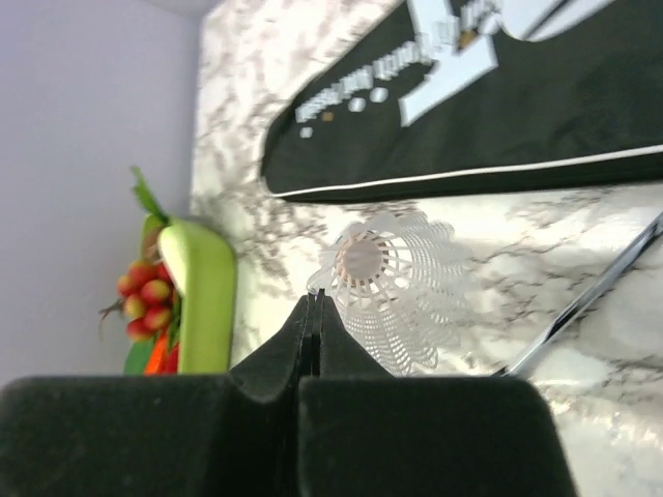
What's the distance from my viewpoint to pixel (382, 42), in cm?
33.3 centimetres.
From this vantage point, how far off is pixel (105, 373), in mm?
737 millimetres.
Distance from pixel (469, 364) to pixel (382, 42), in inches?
10.3 inches.
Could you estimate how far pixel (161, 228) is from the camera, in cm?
62.4 centimetres.
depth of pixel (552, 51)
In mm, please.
224 millimetres.
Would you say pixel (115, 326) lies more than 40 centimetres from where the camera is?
Yes.
